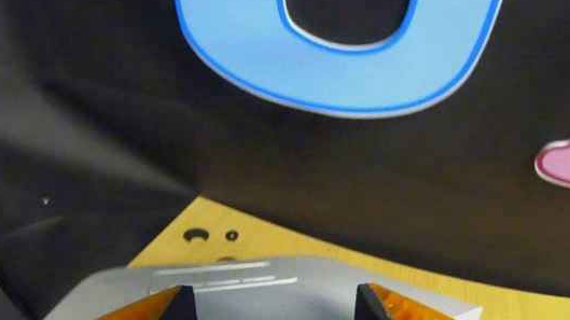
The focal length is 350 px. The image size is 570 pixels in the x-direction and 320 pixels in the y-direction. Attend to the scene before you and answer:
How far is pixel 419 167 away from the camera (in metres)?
0.37

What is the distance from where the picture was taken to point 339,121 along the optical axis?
1.176 feet

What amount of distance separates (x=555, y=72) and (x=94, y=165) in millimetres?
690

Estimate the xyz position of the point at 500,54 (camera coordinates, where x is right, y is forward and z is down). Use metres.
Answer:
(0.190, 0.248, -0.103)

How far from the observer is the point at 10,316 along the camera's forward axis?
20.61 inches

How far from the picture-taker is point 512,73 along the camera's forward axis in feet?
0.84

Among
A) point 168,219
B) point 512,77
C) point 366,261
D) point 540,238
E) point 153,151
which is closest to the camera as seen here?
point 512,77

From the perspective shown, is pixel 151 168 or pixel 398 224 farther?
pixel 151 168

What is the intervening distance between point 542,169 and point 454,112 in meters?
0.14

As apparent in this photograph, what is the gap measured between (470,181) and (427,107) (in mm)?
126

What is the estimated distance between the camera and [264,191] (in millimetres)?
516

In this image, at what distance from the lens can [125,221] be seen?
0.67 meters

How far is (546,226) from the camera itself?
1.208 feet

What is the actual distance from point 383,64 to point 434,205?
227 mm

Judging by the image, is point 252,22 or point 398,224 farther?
point 398,224

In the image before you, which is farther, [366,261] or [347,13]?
[366,261]

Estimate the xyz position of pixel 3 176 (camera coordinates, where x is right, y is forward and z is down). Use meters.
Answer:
(-0.527, 0.491, 0.040)

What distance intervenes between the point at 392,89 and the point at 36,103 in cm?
55.3

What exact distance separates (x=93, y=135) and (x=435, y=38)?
535 millimetres

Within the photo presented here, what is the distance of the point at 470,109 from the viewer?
11.67 inches

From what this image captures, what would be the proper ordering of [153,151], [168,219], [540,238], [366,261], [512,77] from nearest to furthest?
[512,77], [540,238], [153,151], [366,261], [168,219]

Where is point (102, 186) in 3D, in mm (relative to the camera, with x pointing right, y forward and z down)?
(-350, 599, 61)

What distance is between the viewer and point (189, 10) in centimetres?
30.5
